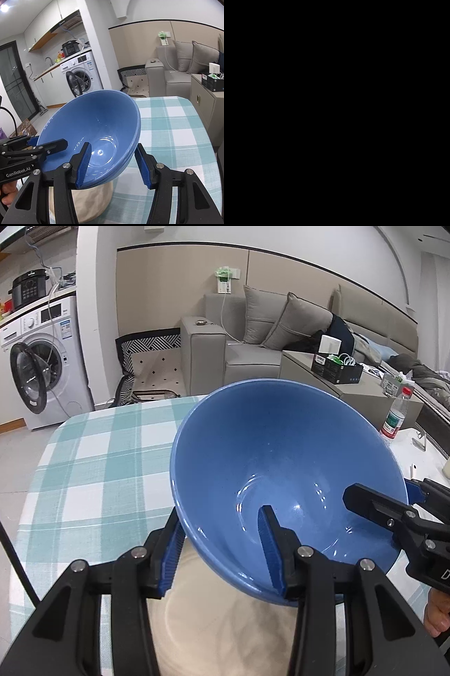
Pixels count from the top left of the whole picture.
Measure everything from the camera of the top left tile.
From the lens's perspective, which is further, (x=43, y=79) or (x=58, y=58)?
(x=43, y=79)

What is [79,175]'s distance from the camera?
0.067 metres

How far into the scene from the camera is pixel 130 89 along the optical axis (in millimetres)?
1910

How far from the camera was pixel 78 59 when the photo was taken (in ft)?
4.317

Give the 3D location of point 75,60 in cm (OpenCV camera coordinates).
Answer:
(-53.0, -74.7, 134.3)

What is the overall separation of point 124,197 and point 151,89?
1.045 meters

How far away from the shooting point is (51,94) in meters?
2.079

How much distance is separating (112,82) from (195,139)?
1366 millimetres

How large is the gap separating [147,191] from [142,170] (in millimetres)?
169

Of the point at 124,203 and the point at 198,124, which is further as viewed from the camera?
the point at 198,124

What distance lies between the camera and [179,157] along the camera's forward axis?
0.225m

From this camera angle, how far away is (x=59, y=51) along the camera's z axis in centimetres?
193.6

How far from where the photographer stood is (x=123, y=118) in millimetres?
162

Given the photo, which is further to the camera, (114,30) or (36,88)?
(36,88)

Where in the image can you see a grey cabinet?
[211,110]

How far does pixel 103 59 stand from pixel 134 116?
52.90 inches

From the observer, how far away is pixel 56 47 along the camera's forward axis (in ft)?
6.277

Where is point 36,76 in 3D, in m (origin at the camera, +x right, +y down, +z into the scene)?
(-1.822, -0.887, 1.963)
